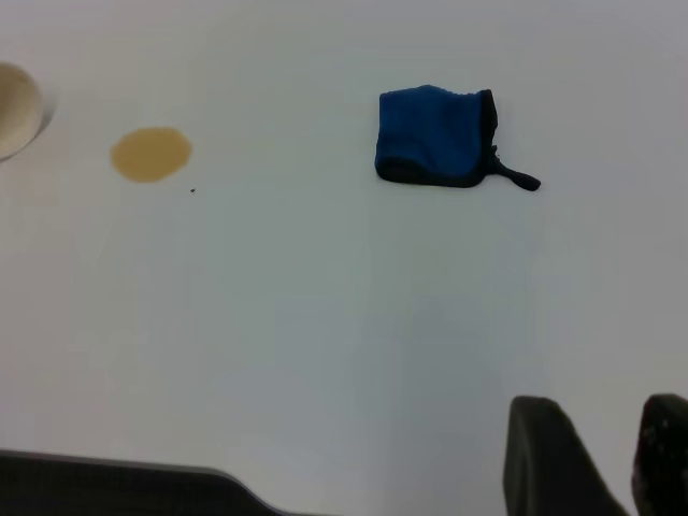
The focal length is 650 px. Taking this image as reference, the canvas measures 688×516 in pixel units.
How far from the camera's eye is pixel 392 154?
0.599 m

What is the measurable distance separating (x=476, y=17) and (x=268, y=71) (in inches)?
9.35

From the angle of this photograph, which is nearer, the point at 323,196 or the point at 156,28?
the point at 323,196

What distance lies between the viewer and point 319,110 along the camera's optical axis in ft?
2.132

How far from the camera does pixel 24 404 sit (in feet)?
1.636

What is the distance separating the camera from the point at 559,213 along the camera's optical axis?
1.919 feet

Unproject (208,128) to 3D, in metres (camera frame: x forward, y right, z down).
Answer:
(0.637, -0.126, -0.131)

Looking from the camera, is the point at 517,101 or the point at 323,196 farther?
the point at 517,101

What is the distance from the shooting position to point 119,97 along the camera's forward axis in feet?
2.157

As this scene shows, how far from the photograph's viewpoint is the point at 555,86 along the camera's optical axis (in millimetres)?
665

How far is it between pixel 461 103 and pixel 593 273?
204 mm

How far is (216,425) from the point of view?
48.9cm

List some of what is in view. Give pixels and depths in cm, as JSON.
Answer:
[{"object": "blue rag", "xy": [435, 139], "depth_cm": 61.1}]

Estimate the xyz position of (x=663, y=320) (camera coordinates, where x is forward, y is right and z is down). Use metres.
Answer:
(0.530, 0.261, 0.046)

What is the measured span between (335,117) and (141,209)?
0.206m

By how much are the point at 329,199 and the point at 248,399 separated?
0.647 ft

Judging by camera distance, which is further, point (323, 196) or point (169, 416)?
point (323, 196)

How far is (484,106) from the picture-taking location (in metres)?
0.624
